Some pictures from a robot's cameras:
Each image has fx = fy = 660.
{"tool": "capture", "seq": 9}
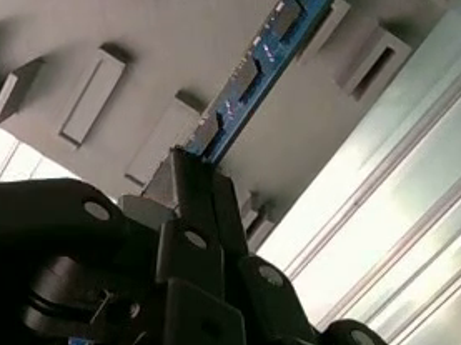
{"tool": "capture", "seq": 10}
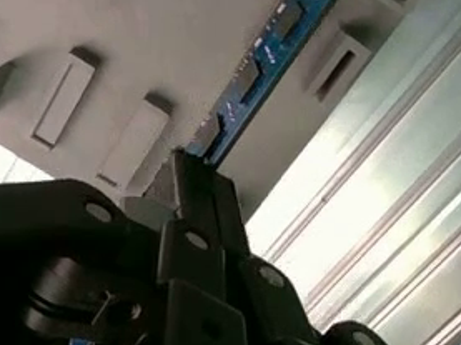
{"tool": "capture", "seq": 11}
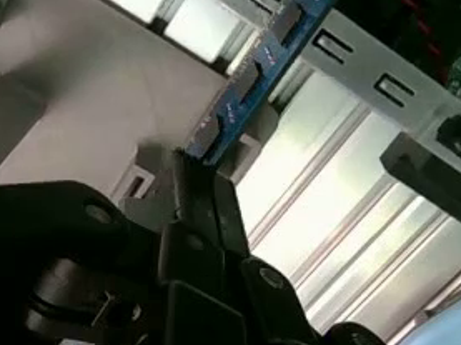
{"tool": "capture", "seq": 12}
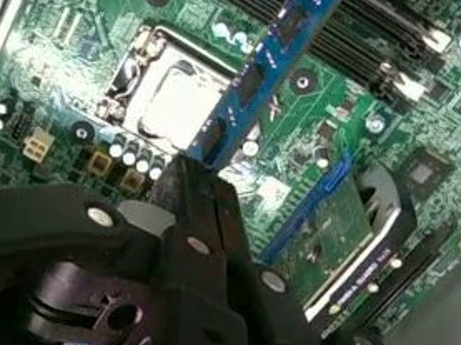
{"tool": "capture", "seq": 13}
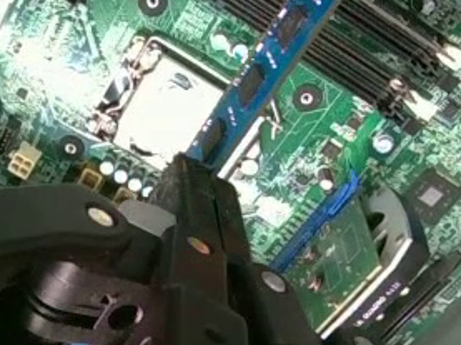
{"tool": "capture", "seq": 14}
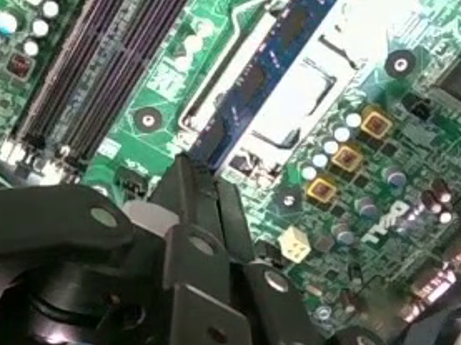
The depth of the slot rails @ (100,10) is 25.8 centimeters.
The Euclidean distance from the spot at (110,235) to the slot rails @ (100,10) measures 16.9 centimeters.
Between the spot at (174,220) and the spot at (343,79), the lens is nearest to the spot at (174,220).
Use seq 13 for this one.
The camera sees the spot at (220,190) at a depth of 15.5 centimeters.
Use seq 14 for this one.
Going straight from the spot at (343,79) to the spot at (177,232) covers 17.4 centimeters.
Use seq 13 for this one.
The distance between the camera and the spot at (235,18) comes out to 27.3 centimeters.
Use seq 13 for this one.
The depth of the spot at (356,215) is 27.3 centimeters.
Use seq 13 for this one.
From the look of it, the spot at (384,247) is 24.6 centimeters from the camera.
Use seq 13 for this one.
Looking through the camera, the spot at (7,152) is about 29.9 centimeters away.
